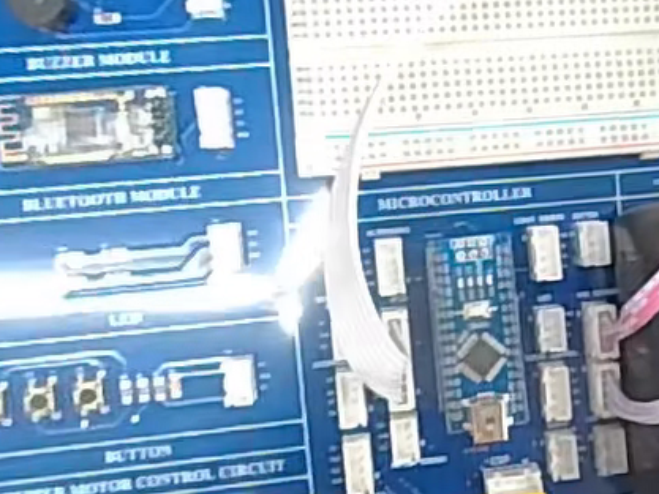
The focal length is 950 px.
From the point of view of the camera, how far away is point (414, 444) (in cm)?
22.4

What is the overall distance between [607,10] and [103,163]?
0.119 meters

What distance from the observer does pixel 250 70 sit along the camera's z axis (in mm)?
225

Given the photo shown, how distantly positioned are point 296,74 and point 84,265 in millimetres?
65

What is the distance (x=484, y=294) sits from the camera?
0.212m

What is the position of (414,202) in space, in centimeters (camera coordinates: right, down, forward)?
(2.1, -1.0, 22.5)

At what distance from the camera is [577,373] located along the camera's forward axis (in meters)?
0.224

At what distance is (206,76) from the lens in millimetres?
225

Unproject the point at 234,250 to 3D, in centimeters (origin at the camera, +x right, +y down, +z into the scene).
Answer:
(-2.1, 0.1, 22.8)

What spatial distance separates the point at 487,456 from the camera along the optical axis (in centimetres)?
22.6

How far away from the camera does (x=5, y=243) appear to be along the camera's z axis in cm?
23.0

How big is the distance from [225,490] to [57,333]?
0.052m

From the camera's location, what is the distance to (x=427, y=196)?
225mm

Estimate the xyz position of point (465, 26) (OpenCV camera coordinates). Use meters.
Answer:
(0.031, -0.050, 0.213)

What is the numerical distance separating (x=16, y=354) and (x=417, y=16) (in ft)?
0.385

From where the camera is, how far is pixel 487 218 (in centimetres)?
22.4

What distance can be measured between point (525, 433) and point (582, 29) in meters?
0.098

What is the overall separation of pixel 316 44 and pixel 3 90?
0.229 feet
